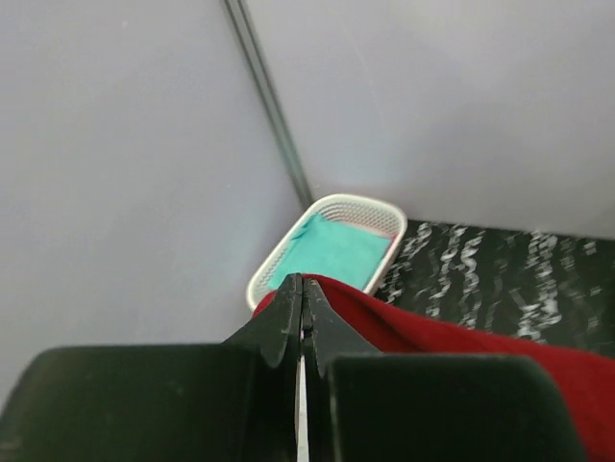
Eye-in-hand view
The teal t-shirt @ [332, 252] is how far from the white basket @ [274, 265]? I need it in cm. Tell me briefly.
Somewhere around 13.2 centimetres.
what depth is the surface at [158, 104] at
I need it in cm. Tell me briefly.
The surface at [158, 104] sits about 55.2 centimetres away.
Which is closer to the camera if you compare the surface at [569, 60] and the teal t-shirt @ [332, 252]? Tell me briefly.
The surface at [569, 60] is nearer.
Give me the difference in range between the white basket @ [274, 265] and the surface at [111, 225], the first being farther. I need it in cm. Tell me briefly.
I'd say 31.5 centimetres.
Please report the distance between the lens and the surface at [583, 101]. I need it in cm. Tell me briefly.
That's 55.7 centimetres.
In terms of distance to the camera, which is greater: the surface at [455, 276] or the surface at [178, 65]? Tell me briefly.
Probably the surface at [455, 276].
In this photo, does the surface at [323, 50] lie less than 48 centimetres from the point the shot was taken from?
no
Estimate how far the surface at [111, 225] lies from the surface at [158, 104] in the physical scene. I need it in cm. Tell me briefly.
Around 19.1 centimetres, point to point.
